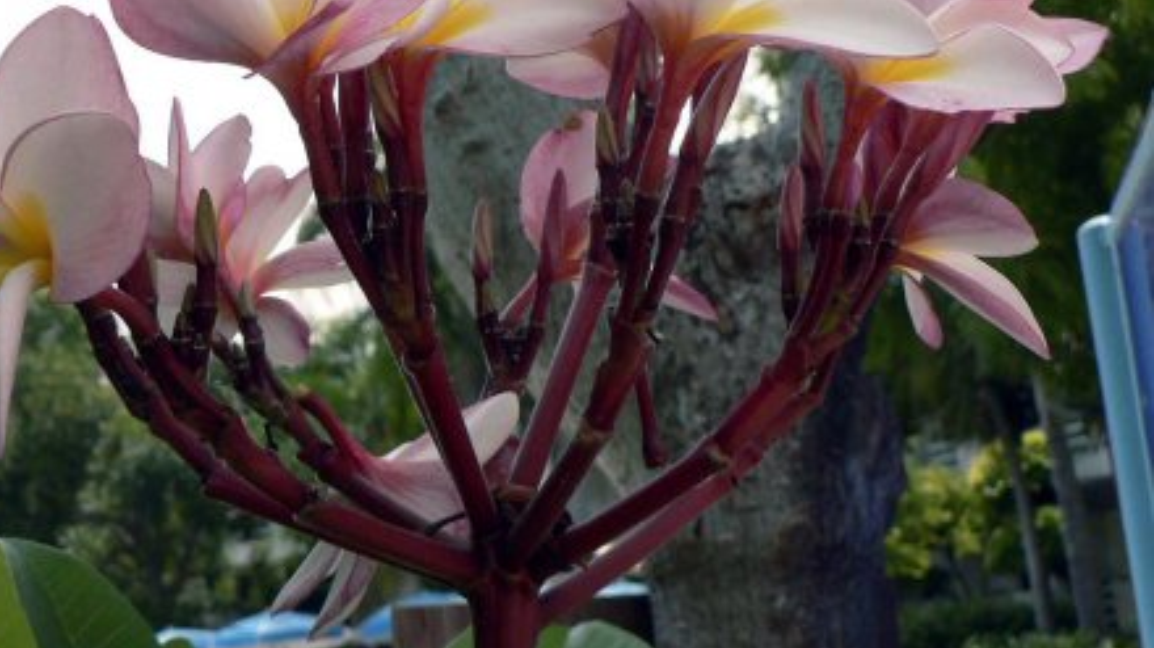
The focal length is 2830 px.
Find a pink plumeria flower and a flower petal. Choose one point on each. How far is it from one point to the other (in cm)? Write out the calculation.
Pink plumeria flower: pixel (24, 203), depth: about 53.5 cm
Flower petal: pixel (971, 74), depth: about 55.9 cm
Gap in the image plane: about 18.6 cm
Depth gap = 55.9 - 53.5 = 2.4 cm
Distance = sqrt(gap in the image plane^2 + depth gap^2) = sqrt(18.6^2 + 2.4^2) = 18.8 cm
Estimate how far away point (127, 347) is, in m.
0.55
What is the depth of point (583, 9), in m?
0.55
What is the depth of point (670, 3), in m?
0.54
